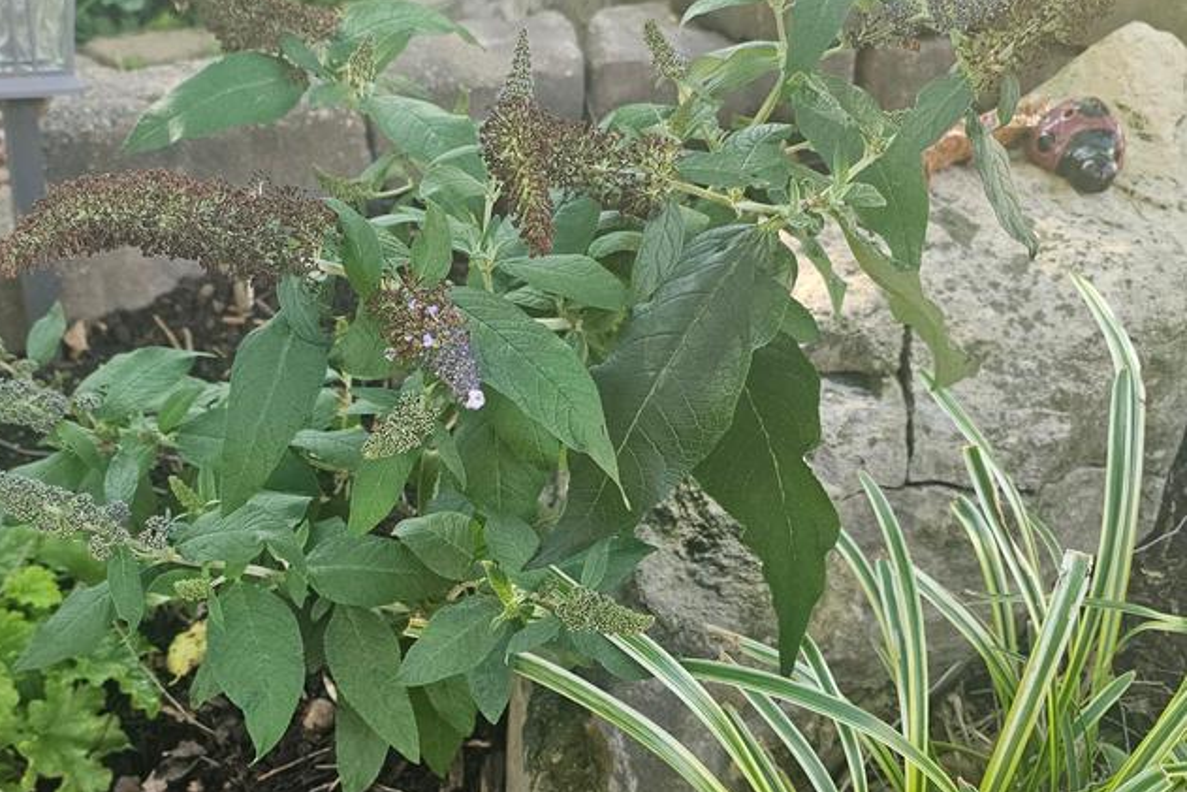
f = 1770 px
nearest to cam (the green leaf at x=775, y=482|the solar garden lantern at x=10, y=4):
green leaf
